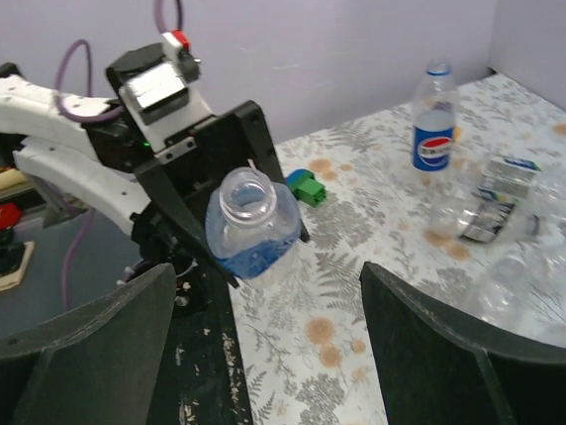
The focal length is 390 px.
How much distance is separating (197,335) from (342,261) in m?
0.249

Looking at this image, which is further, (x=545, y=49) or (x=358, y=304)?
(x=545, y=49)

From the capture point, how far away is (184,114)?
316 mm

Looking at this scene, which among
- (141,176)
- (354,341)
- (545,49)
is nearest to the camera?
(141,176)

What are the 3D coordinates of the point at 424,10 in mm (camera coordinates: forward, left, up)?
(818, -292, 419)

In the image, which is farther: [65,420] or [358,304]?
[358,304]

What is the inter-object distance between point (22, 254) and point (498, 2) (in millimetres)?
1130

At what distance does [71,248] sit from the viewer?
2.487 feet

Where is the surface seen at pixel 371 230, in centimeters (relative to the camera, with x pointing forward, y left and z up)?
(64.6, -14.6, -3.0)

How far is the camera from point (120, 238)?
758 millimetres

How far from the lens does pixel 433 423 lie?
0.273 feet

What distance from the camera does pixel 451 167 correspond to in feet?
2.171

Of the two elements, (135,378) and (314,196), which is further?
(314,196)

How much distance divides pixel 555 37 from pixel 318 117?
0.475m

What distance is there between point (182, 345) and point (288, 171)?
398 millimetres

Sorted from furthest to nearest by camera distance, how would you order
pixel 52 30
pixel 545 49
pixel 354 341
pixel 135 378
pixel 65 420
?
pixel 545 49 → pixel 52 30 → pixel 354 341 → pixel 135 378 → pixel 65 420

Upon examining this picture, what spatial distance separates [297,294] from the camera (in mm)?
586

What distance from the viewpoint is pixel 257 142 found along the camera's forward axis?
0.326m

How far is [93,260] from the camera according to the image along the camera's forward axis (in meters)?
0.730

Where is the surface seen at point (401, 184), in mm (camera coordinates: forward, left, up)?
(708, -213, 50)

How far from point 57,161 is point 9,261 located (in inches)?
14.05

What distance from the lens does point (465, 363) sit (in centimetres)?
7.0

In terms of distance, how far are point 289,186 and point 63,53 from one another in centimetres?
47.7
